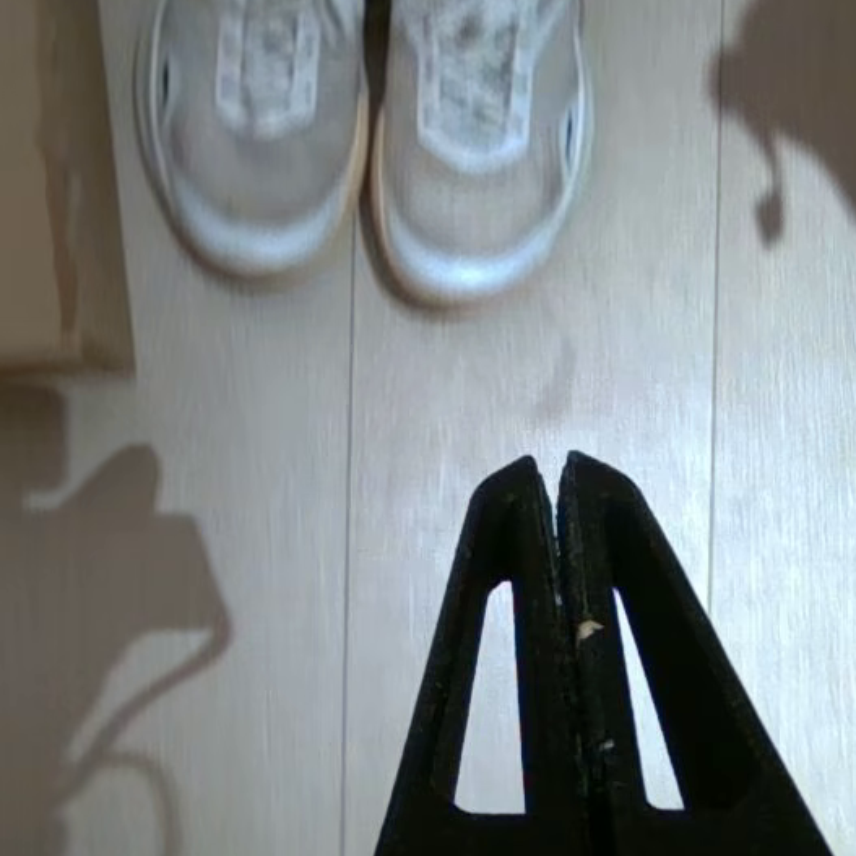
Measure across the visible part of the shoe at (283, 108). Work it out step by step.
Actual size ≈ 12.5 cm
Endpoints: (137, 108), (366, 108)
Size in the image = 366 − 137 = 229 px
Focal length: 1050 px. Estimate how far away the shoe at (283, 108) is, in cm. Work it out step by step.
Distance from the camera = focal length × actual size / size in the image = 1050 × 12.5 / 229 = 57.3 cm
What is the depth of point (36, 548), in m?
0.581
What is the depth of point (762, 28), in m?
0.638
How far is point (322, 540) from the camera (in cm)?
60.6
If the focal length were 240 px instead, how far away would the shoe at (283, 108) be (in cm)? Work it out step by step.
Distance from the camera = focal length × actual size / size in the image = 240 × 12.5 / 229 = 13.1 cm
